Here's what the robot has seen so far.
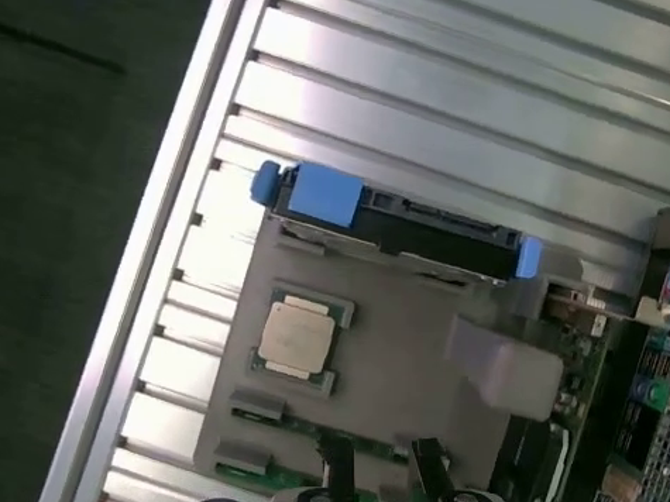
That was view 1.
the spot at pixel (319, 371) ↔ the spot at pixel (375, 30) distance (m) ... 0.236
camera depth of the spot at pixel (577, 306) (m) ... 0.305
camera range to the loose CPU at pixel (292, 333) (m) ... 0.358
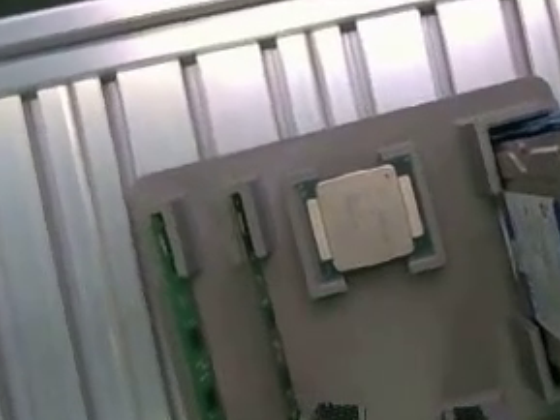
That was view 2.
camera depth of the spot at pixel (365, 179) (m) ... 0.349
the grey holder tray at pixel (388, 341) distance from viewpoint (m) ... 0.364
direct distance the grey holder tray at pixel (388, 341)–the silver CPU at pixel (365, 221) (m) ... 0.060
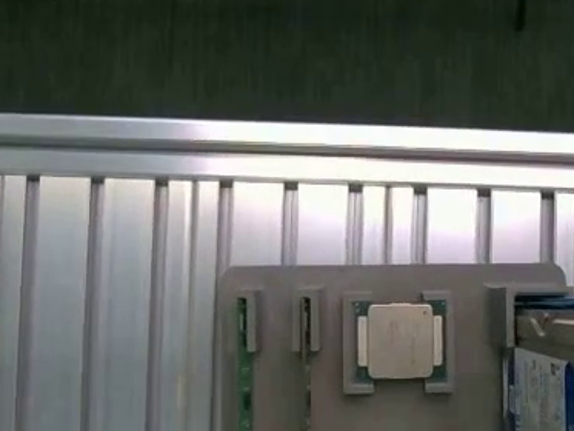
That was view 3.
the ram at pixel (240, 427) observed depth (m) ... 0.335
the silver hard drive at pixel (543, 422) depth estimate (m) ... 0.265
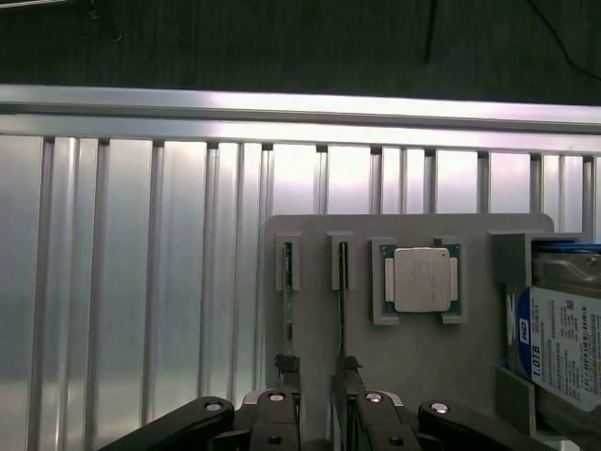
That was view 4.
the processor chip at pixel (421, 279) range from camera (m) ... 0.247
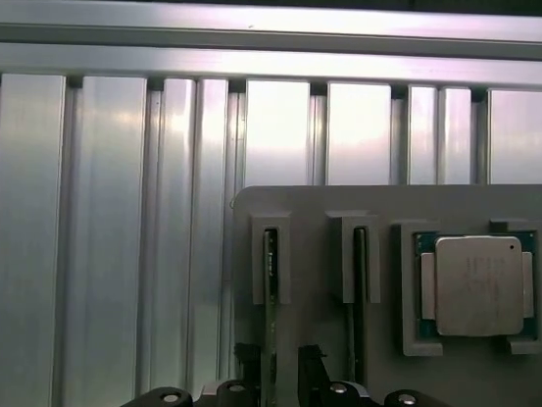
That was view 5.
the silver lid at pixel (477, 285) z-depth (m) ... 0.166
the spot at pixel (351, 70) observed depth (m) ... 0.193
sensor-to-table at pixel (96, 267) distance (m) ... 0.183
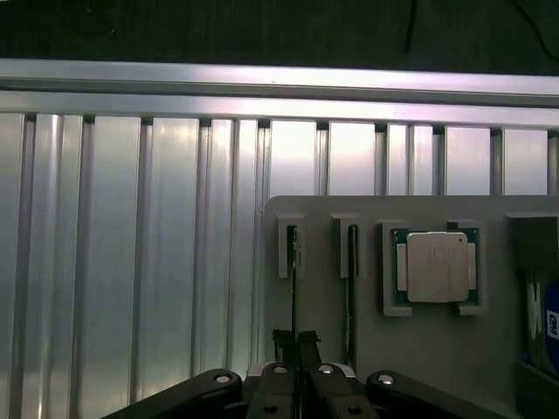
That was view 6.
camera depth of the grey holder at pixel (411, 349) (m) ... 0.218
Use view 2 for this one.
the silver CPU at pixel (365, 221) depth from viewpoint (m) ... 0.350
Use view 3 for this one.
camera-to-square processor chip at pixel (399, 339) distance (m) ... 0.340
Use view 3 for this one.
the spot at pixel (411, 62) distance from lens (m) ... 1.257
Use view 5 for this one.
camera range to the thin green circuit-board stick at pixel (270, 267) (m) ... 0.156
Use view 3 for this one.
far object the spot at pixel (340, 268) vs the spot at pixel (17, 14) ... spot at pixel (17, 14)
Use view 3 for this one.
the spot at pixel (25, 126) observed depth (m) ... 0.403
